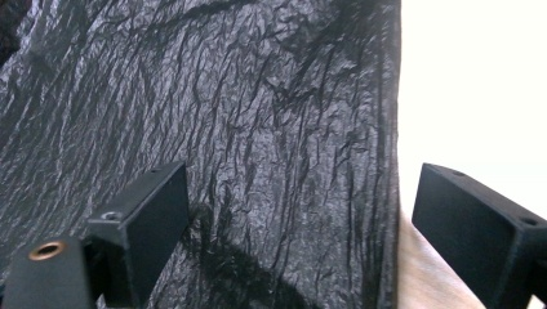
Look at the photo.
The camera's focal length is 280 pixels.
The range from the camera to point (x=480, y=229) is 71 mm.
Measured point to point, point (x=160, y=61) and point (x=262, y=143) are 85 mm apart.
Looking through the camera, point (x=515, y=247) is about 63 mm away.
